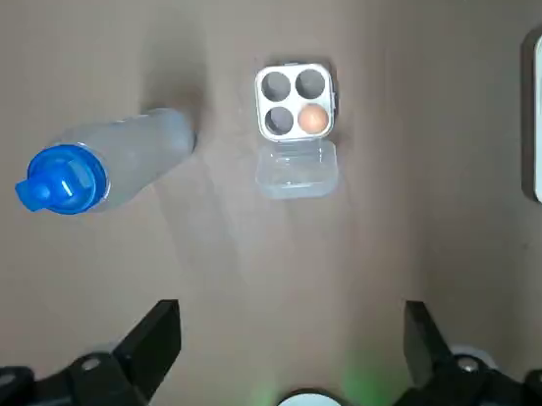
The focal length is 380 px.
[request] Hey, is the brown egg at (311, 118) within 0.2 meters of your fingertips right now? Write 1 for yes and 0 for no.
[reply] 0
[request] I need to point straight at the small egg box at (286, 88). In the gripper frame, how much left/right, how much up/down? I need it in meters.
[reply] It's 0.038 meters left and 0.133 meters up.
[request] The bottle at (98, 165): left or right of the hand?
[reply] I'd say left.
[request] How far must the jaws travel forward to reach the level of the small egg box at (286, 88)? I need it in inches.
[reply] Estimated 15.4 inches.
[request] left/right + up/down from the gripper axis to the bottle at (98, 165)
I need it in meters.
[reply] The gripper should go 0.192 meters left and 0.042 meters up.
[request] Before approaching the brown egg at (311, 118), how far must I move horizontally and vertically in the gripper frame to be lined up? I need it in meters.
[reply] Move 0.002 meters left and 0.091 meters up.
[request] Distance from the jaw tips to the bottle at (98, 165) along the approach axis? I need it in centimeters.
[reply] That'd be 19.3 centimeters.
